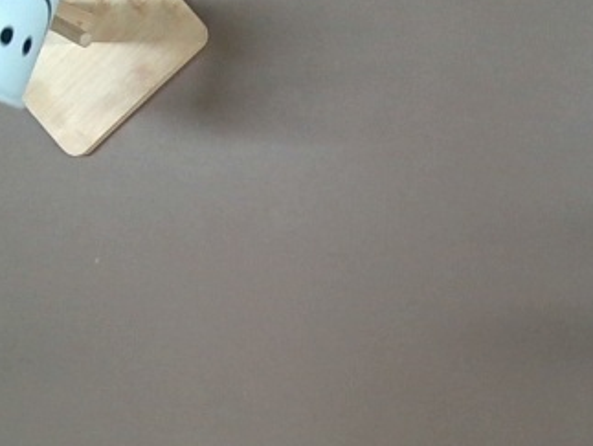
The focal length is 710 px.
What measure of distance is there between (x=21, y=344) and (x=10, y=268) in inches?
2.71

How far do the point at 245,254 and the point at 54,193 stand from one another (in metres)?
0.176

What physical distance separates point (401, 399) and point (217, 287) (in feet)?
0.608

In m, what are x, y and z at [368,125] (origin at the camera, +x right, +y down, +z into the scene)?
(0.060, -0.080, 0.587)

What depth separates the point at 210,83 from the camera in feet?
1.985

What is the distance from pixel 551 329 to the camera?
0.578 metres

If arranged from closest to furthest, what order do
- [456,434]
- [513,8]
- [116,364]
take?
1. [513,8]
2. [456,434]
3. [116,364]

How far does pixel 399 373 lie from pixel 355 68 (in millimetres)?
258

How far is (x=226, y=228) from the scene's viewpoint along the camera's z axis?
2.016ft

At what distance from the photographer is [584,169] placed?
0.562 meters

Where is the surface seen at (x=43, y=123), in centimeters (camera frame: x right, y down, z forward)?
(-21.4, -8.4, 62.4)

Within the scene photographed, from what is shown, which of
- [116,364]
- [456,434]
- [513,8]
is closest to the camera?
[513,8]

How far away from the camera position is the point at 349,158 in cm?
59.2

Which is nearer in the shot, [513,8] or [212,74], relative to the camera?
[513,8]

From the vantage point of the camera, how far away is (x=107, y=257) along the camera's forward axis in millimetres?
634

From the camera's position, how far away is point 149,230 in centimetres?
62.6

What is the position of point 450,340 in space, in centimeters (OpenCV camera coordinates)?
(13.1, 9.9, 59.2)

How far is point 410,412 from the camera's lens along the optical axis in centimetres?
60.3

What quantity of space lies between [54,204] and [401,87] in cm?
31.6

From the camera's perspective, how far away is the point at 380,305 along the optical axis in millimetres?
599

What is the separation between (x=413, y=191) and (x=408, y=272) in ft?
0.223

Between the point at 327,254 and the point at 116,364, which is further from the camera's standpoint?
the point at 116,364
